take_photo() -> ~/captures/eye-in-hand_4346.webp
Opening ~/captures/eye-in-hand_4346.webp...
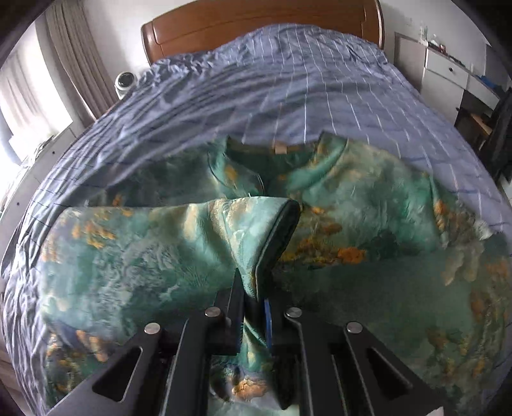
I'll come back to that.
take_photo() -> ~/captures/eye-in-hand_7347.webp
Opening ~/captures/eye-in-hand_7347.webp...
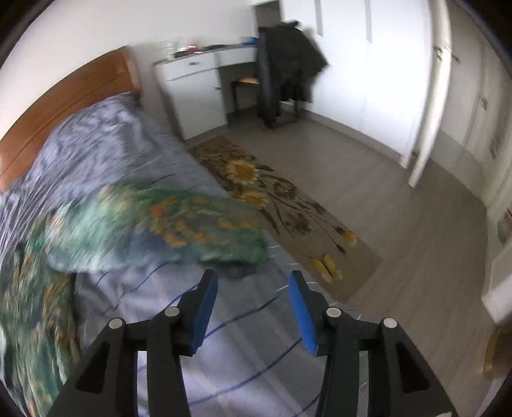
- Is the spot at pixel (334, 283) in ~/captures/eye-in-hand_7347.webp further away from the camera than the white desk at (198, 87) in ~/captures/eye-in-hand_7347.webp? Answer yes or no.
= no
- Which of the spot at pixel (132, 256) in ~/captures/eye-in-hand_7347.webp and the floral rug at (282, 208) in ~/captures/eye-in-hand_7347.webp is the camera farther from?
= floral rug at (282, 208) in ~/captures/eye-in-hand_7347.webp
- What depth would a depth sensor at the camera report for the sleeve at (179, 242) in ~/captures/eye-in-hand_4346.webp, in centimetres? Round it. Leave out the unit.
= 15
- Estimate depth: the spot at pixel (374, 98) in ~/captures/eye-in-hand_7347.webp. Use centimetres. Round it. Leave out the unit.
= 114
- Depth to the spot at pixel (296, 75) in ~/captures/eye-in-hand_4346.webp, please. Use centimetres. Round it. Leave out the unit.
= 53
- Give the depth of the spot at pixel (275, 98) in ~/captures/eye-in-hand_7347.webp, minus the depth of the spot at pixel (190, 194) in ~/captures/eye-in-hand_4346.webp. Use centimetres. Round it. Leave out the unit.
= 119
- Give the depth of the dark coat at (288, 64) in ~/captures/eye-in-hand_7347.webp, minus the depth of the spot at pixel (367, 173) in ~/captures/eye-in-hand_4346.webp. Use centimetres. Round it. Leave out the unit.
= 102
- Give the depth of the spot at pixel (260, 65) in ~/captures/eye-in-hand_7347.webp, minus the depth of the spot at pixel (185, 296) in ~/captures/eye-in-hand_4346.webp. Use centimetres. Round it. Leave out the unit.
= 108
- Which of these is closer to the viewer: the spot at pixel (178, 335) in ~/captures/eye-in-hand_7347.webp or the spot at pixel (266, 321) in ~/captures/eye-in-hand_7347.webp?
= spot at pixel (178, 335) in ~/captures/eye-in-hand_7347.webp
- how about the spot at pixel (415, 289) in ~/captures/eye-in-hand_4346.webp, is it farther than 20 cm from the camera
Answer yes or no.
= no
